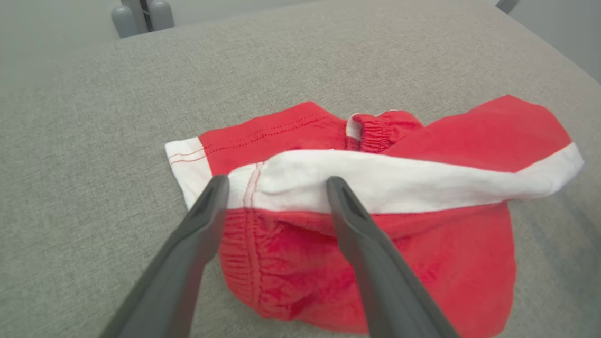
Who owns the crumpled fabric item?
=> Can't tell from the photo
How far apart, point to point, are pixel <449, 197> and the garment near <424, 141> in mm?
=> 46 millimeters
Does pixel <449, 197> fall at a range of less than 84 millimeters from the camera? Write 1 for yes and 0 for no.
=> 0
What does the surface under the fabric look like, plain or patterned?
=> Plain grey, finely speckled
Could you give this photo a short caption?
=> Gripper reaching for a crumpled red and white garment
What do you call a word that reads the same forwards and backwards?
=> A palindrome
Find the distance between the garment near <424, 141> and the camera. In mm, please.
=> 166 millimeters
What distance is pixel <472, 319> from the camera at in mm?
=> 142 millimeters
